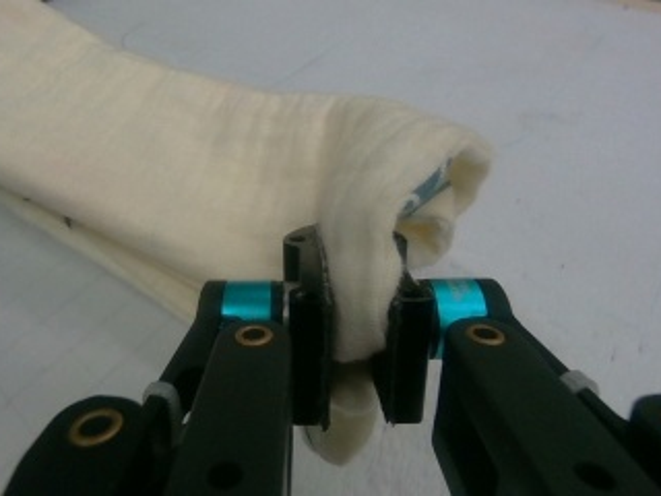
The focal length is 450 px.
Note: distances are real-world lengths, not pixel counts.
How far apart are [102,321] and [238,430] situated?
0.451 ft

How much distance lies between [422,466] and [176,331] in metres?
0.09

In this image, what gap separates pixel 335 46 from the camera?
0.30 metres

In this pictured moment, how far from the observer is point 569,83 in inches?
10.34

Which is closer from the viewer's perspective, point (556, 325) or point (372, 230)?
point (372, 230)

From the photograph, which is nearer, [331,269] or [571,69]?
[331,269]

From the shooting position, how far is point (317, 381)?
0.08m

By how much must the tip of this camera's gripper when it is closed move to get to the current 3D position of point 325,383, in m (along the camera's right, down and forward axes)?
(-0.001, 0.018, -0.032)

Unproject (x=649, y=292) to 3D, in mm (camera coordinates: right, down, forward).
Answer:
(116, 16, 173)

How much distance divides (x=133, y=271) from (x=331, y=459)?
4.12 inches

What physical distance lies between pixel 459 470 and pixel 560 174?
18.0 cm

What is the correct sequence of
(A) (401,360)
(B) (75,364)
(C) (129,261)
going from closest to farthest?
(A) (401,360), (B) (75,364), (C) (129,261)

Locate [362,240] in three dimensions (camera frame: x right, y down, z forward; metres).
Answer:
(0.006, -0.001, 0.089)

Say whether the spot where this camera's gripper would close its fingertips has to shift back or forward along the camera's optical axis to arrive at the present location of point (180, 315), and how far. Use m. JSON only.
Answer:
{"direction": "forward", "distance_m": 0.052}

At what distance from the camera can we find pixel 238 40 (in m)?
0.31

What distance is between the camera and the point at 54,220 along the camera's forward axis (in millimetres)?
189

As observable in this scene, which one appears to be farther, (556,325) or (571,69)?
(571,69)

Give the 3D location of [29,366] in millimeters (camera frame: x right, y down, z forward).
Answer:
(-108, 43, 152)

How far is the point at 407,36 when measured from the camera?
304mm

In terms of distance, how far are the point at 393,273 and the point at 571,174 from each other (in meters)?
0.17

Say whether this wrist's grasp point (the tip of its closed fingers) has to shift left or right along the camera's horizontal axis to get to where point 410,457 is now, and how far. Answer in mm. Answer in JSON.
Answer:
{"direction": "right", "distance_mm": 24}

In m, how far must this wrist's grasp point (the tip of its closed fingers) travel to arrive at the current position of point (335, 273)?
0.02

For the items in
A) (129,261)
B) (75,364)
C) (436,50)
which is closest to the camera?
(75,364)

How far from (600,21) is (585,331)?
0.25m

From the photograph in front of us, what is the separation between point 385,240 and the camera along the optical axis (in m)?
0.09

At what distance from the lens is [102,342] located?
0.520ft

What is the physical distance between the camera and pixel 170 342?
15.9 centimetres
